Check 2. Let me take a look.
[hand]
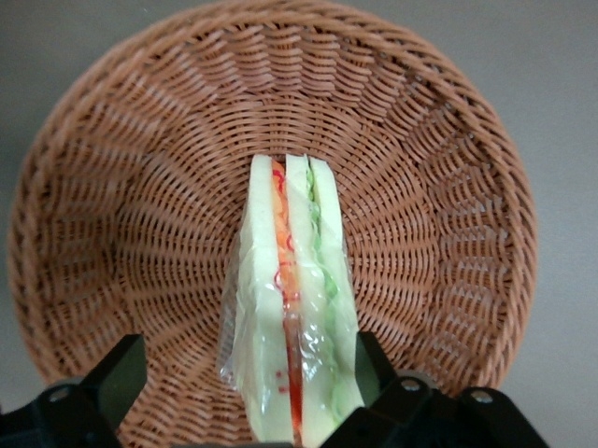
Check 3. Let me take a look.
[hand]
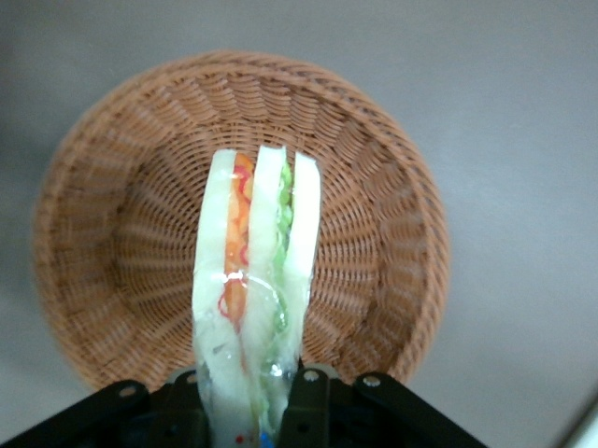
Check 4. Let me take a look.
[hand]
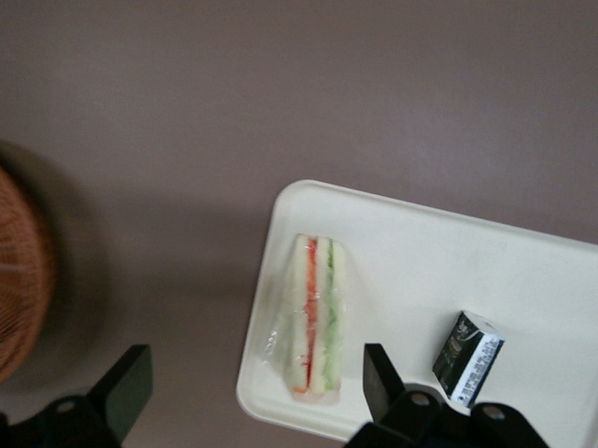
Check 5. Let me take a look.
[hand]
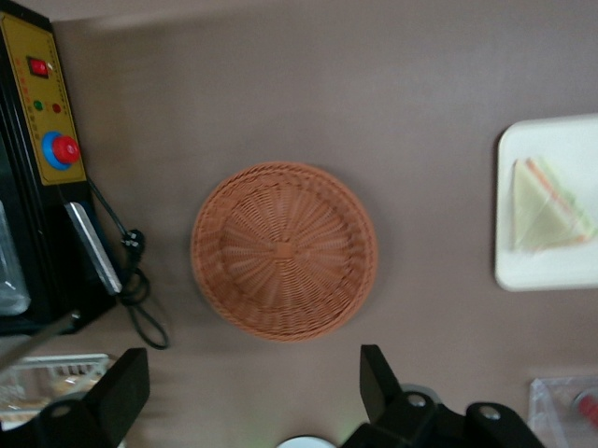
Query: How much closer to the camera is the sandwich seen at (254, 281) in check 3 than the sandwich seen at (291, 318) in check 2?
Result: 49 millimetres
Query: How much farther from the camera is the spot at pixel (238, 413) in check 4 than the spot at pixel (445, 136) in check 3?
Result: 108 millimetres
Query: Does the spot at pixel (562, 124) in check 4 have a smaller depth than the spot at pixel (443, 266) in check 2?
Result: No
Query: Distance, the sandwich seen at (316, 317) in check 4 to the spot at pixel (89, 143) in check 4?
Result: 295 millimetres
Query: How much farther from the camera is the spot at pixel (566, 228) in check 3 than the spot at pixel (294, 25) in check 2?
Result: 118 millimetres
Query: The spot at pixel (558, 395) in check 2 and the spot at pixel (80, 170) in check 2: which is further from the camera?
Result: The spot at pixel (558, 395) in check 2
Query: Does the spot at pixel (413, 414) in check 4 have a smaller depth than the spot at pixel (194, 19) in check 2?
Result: Yes
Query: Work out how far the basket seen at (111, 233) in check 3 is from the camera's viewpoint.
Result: 289 millimetres
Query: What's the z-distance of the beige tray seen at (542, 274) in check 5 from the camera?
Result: 584 millimetres
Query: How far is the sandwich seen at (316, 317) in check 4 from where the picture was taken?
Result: 363 millimetres
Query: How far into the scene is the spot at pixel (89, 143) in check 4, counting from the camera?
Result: 374 millimetres
